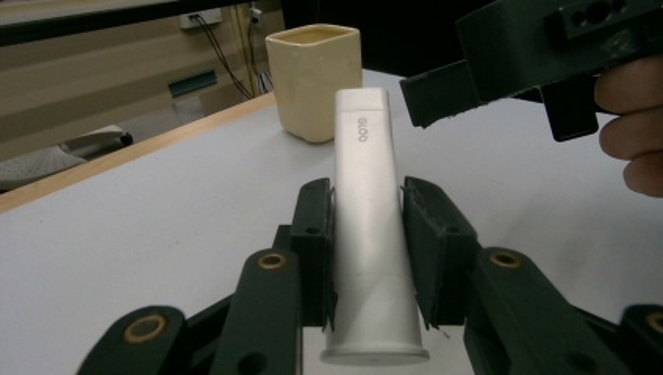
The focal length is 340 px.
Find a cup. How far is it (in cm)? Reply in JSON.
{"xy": [313, 80], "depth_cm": 33.4}
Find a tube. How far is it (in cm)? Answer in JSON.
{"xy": [363, 157], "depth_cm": 9.6}
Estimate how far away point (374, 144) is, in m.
0.098
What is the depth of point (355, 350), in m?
0.074
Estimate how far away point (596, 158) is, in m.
0.319
